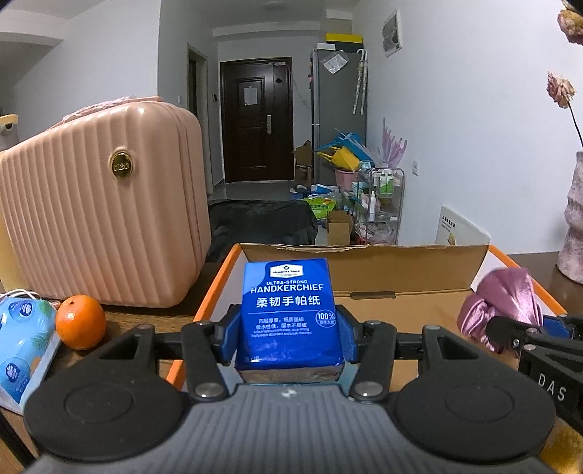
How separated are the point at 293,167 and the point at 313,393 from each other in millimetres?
4623

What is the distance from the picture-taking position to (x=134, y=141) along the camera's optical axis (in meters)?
0.206

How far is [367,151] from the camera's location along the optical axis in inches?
79.34

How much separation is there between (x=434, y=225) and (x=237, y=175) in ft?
12.314

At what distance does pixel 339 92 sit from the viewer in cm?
243.5

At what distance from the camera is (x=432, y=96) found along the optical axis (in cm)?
120.8

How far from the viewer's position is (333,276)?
317 millimetres

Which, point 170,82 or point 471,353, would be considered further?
point 170,82

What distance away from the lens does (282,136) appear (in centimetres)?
425.1

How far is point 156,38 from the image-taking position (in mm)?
1742

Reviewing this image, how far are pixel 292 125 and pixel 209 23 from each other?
2.230m

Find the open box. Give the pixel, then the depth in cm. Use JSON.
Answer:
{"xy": [401, 288], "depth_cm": 32.0}

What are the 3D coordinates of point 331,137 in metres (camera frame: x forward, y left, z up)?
(2.627, -0.419, 1.083)

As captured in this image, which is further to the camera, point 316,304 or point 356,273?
point 356,273

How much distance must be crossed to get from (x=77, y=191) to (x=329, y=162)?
8.543 ft

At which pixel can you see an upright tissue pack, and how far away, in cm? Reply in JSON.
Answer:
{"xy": [290, 314], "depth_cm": 13.6}

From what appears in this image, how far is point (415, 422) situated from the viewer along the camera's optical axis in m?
0.044

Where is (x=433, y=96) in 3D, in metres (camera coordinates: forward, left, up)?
(1.192, -0.791, 0.811)

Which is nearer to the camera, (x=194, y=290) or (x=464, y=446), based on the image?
(x=464, y=446)
